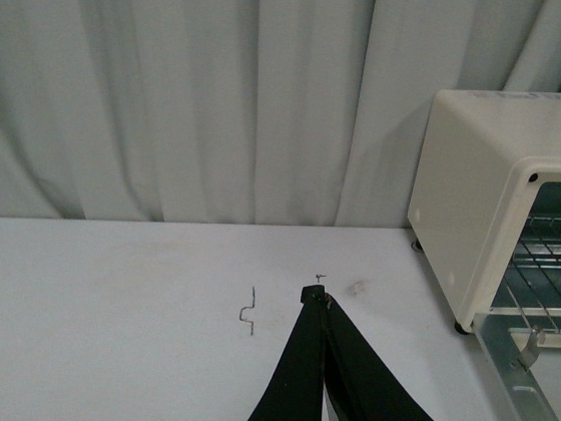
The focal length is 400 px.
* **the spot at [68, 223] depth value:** 57 centimetres
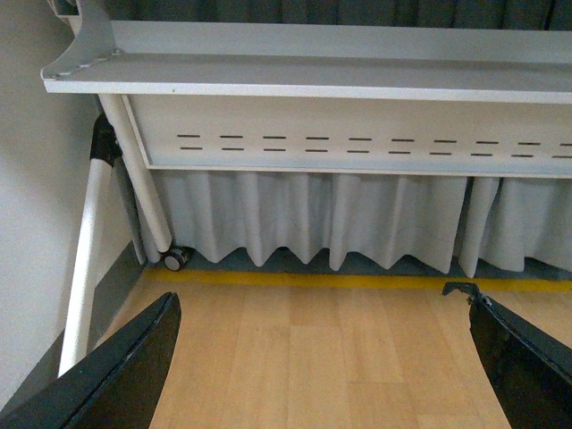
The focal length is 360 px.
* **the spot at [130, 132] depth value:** 73 centimetres
